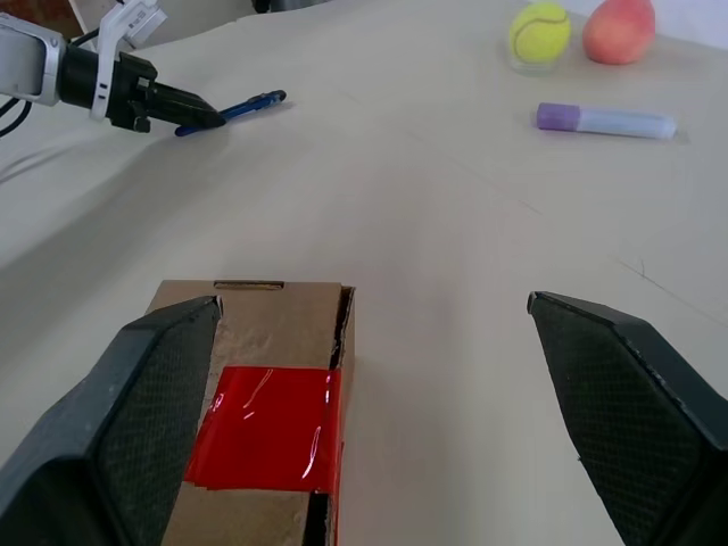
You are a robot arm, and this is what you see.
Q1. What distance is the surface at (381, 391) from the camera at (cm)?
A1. 23.3 cm

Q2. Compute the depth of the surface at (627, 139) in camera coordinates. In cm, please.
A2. 39.4 cm

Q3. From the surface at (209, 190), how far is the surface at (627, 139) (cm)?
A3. 37.4 cm

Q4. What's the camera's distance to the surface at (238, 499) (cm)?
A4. 13.4 cm

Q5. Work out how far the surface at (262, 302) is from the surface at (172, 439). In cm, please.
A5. 12.3 cm

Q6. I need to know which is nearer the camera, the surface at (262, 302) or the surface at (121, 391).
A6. The surface at (121, 391)

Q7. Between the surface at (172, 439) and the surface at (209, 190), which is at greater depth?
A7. The surface at (209, 190)

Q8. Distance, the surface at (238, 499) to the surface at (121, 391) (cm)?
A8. 8.9 cm

